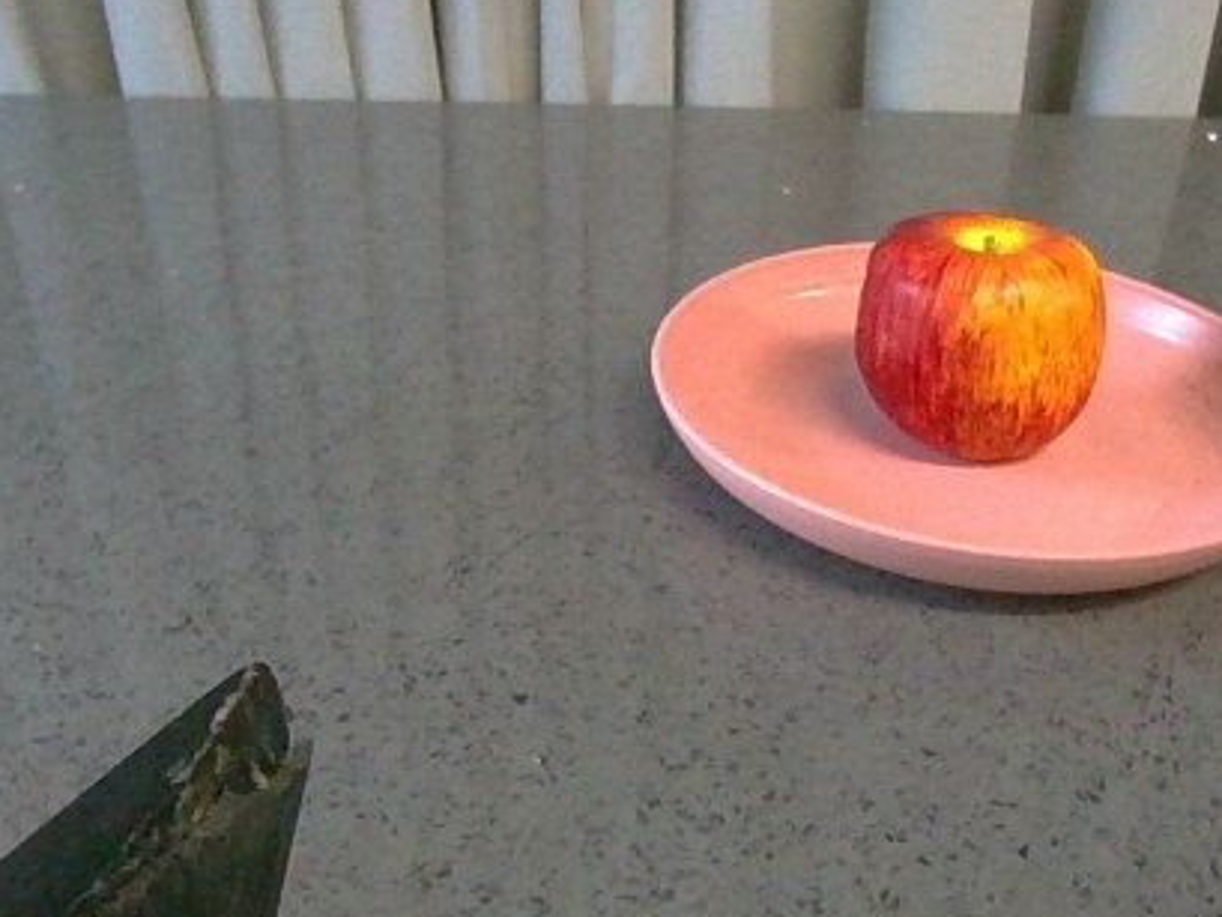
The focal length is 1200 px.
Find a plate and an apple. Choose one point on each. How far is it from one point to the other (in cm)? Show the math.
Plate: at (781, 446), depth: about 35.5 cm
Apple: at (981, 330), depth: about 31.6 cm
Difference in the image plane: about 5.9 cm
Depth difference = 35.5 - 31.6 = 3.9 cm
Straight-line distance = sqrt(difference in the image plane^2 + depth difference^2) = sqrt(5.9^2 + 3.9^2) = 7.1 cm
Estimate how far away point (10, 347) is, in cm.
41.8
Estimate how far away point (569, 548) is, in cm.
31.8
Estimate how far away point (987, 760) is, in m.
0.253
